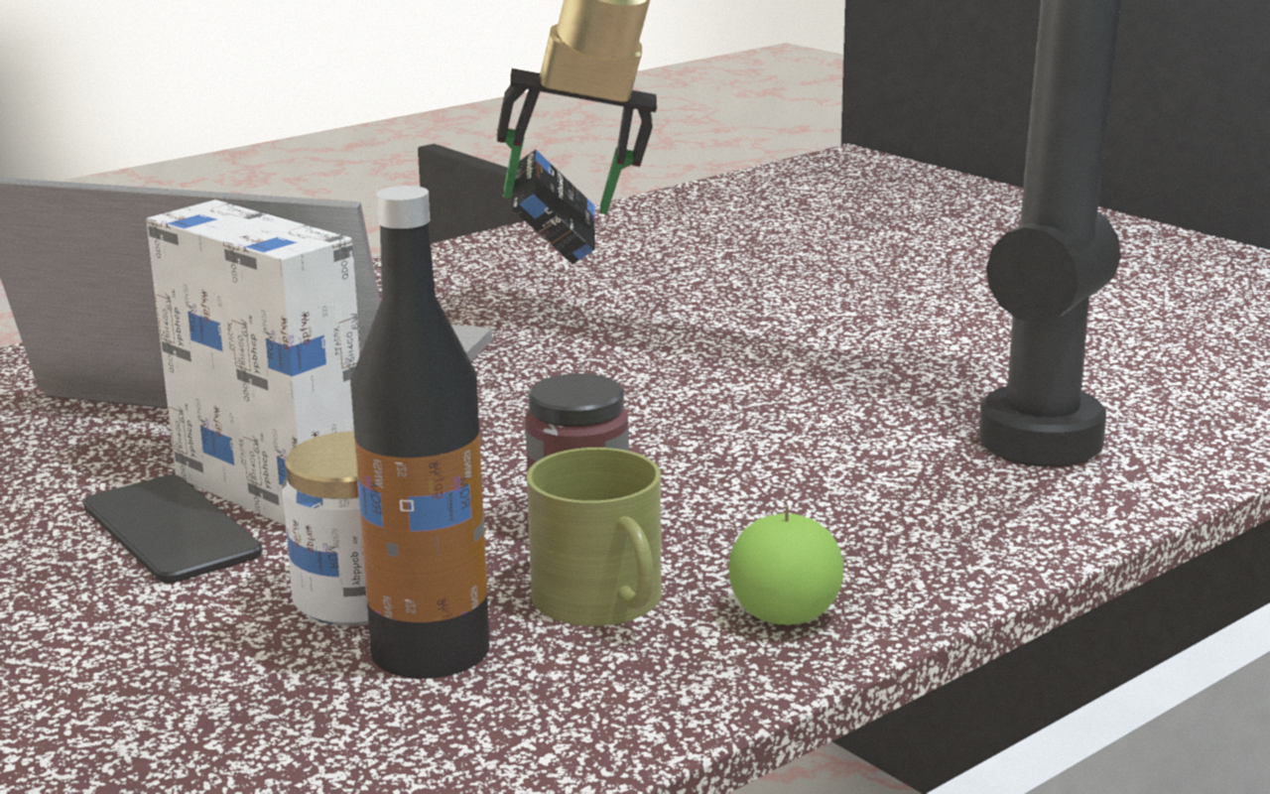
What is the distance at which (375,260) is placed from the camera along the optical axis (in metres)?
1.946

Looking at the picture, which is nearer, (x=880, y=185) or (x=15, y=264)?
(x=15, y=264)

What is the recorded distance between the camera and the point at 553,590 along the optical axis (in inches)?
47.84

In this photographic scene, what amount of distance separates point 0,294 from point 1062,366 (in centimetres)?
375.2

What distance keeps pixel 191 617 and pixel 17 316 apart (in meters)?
0.444

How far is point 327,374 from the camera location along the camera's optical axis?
4.340ft

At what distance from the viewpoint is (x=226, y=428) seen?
137.2cm

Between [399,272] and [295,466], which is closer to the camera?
[399,272]

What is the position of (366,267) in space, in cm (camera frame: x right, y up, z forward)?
(-20.5, 9.9, 142.3)

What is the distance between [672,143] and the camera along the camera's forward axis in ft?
19.562

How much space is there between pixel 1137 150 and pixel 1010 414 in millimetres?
702

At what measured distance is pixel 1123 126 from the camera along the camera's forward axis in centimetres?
204.1

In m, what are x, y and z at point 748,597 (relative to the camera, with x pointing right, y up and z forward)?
(0.073, -0.129, 1.189)

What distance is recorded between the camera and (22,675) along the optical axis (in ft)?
3.822

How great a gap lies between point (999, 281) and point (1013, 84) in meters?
0.799

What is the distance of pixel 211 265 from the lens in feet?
4.341

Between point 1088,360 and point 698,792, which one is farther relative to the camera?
point 1088,360
